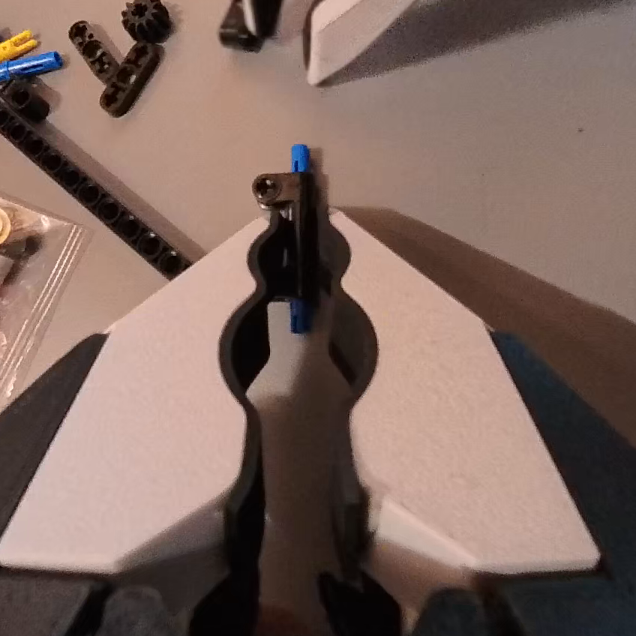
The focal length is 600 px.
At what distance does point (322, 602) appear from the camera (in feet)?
0.457

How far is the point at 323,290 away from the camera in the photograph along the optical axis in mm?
151

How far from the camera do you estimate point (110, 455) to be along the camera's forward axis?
75 millimetres

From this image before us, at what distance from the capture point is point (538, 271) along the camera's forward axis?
0.142m

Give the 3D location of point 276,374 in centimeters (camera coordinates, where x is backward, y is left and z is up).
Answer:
(-14.9, 1.1, -1.3)

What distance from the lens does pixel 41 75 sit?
0.176 metres

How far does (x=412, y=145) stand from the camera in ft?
0.500

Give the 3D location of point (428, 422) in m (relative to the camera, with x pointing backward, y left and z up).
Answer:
(-0.081, -0.014, -0.013)

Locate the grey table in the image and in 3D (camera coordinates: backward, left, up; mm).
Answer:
[553,183], at (-145, -56, 33)

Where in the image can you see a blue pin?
(301, 157)

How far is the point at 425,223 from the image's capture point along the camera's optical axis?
5.85 inches

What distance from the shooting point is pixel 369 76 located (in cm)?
15.7
